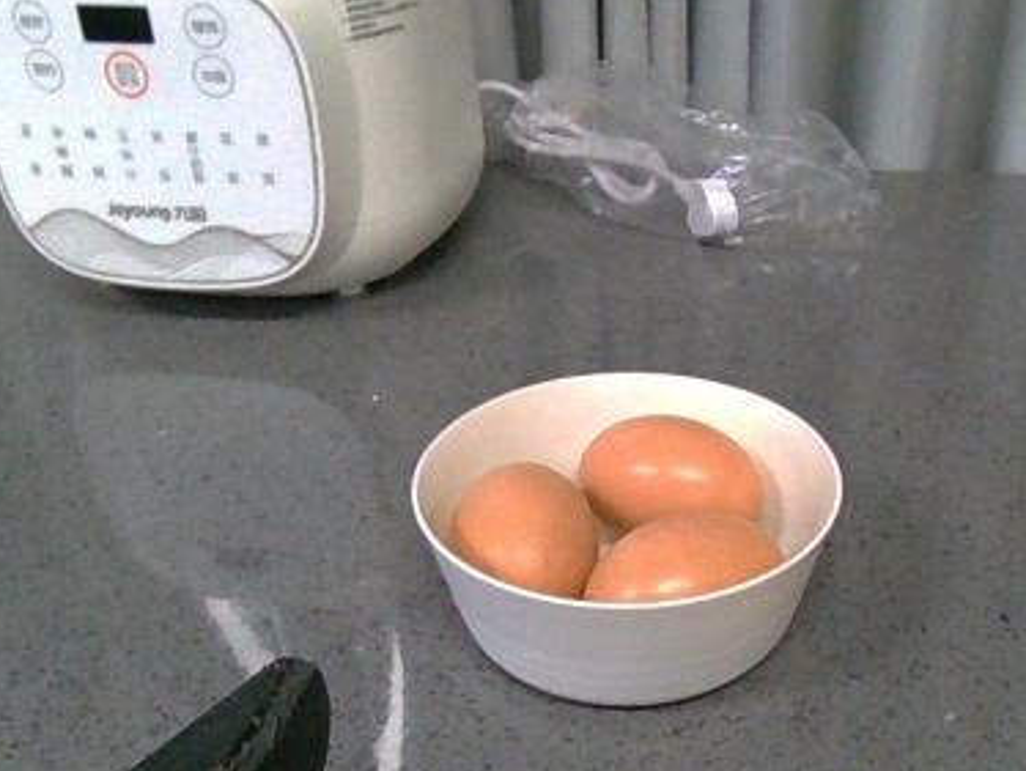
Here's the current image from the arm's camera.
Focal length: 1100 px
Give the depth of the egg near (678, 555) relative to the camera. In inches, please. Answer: Approximately 10.9 inches
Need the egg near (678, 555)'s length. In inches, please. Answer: Approximately 1.9 inches
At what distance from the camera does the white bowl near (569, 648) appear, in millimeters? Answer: Approximately 270 millimeters
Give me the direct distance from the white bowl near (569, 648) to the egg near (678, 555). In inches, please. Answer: Approximately 1.4 inches
